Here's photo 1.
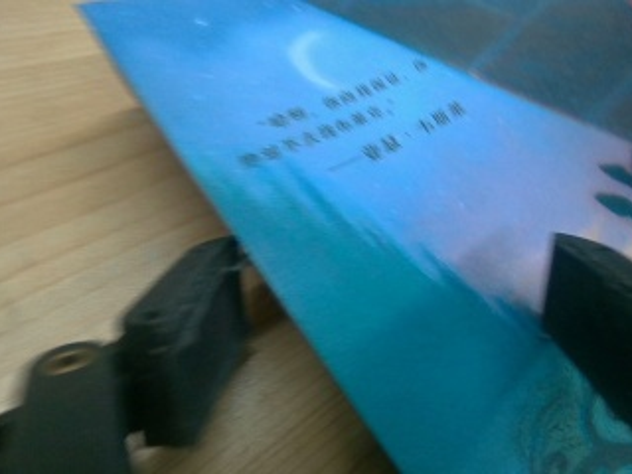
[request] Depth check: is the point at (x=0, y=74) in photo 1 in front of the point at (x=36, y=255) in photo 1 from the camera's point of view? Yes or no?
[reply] no
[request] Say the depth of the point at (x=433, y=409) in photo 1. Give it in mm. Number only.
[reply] 84
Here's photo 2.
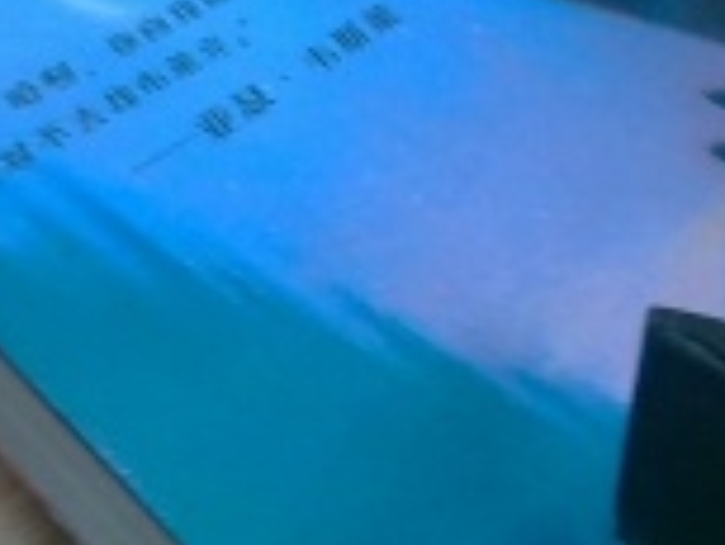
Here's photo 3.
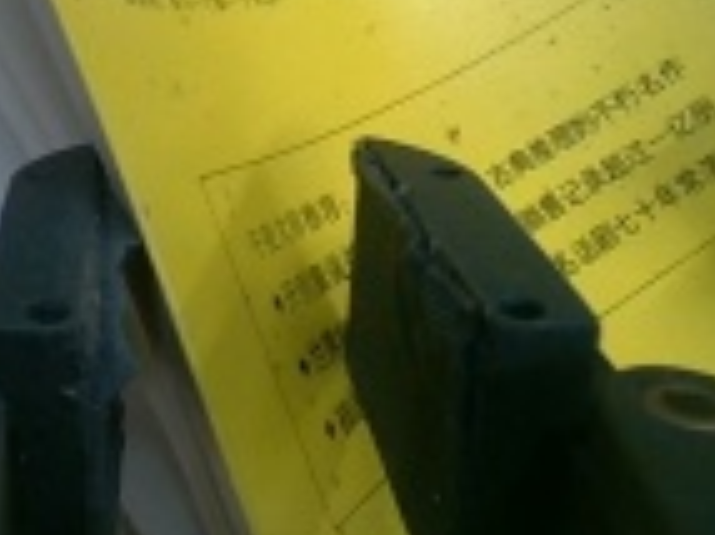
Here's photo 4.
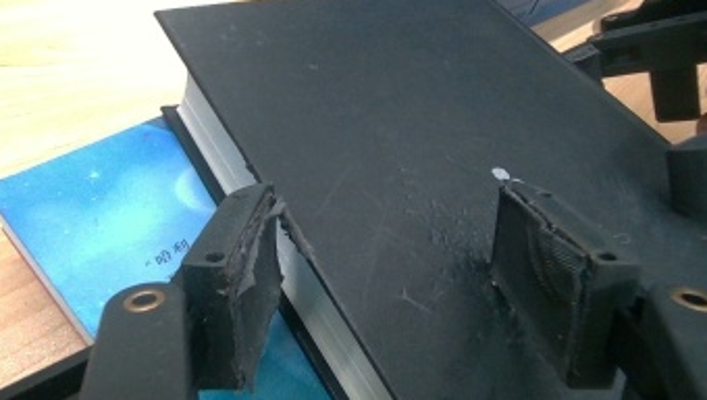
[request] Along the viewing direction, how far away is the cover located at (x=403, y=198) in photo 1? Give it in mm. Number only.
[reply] 107
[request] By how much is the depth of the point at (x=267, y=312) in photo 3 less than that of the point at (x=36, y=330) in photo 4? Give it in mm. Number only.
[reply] 36
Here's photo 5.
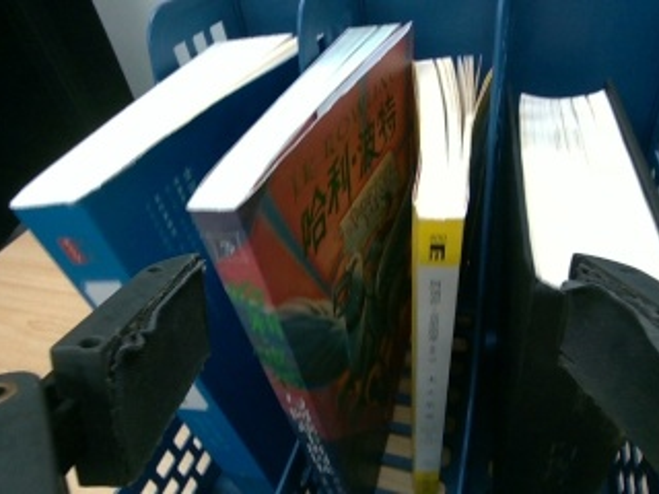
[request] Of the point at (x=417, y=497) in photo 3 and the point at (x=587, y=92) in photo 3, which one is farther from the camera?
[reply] point at (x=587, y=92) in photo 3
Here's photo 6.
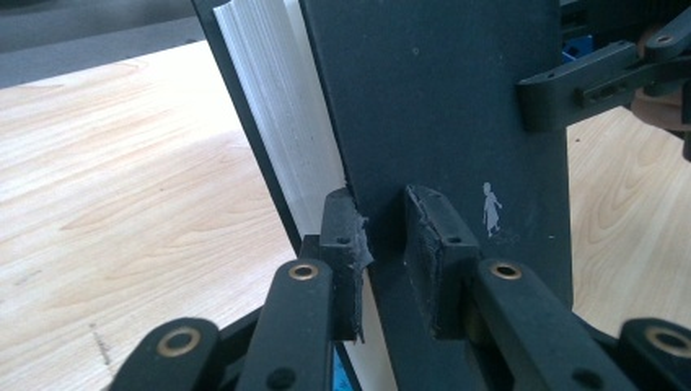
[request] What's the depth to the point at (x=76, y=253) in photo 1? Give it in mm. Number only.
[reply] 116
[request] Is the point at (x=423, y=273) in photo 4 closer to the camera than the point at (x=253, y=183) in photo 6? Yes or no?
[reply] yes
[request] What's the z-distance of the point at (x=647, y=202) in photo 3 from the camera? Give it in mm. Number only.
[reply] 154
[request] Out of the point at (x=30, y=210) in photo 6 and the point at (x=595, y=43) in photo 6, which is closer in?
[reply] point at (x=595, y=43) in photo 6
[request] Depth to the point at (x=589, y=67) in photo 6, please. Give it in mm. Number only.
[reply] 135
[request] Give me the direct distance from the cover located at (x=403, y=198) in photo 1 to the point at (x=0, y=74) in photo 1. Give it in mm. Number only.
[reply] 127
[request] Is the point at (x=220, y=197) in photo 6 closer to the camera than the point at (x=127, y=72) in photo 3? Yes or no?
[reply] no
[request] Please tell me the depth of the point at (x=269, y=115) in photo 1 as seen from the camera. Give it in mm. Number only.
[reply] 103
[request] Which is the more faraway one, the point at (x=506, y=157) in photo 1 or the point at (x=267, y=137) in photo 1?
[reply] point at (x=506, y=157) in photo 1
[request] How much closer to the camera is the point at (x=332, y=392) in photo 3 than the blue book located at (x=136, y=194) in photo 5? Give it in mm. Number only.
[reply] 51
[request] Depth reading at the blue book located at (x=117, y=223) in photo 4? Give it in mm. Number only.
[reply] 129
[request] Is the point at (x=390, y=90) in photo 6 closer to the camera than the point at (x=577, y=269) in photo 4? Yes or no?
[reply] no
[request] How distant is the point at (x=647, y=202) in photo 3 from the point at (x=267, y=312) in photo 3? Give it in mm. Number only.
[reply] 70
